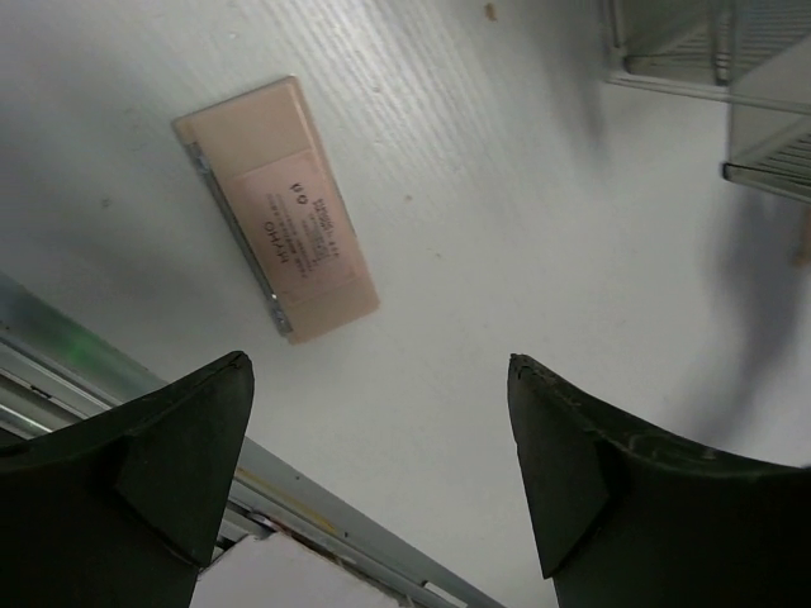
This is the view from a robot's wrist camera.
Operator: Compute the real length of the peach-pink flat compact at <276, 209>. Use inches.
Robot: 4.1 inches
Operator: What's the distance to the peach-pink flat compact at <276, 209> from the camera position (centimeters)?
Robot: 19.6 centimeters
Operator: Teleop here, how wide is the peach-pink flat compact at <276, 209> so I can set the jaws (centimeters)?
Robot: 4.5 centimeters
